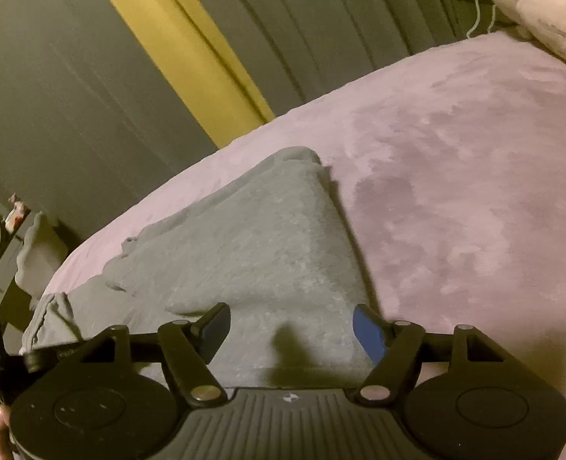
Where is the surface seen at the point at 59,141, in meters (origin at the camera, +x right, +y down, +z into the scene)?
(-1.240, -0.502, 1.175)

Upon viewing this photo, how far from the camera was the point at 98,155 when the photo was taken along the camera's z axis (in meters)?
1.254

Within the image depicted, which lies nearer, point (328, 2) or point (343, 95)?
point (343, 95)

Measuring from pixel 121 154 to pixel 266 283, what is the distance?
4.601ft

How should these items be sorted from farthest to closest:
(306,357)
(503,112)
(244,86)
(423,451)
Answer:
(244,86)
(503,112)
(306,357)
(423,451)

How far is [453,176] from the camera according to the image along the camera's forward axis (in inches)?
9.11

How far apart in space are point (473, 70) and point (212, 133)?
1101mm

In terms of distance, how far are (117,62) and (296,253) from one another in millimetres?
1327

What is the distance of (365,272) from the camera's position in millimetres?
219

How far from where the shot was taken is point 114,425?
40mm

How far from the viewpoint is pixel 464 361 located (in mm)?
60

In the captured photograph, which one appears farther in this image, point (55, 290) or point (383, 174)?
point (55, 290)

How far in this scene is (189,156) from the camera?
1.293m

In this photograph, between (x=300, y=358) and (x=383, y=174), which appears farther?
(x=383, y=174)

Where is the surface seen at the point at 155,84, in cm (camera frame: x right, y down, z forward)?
(-56.5, -64.3, 106.2)

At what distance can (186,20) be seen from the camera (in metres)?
0.904

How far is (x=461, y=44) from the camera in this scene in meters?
0.404

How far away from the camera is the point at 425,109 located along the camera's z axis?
0.319 meters

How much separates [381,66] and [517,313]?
121.1 cm

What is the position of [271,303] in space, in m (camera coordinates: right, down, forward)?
(-0.008, 0.050, 0.193)

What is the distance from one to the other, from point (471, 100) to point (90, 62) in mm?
1458

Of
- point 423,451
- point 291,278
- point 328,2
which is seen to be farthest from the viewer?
point 328,2

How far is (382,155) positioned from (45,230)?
6.172 ft
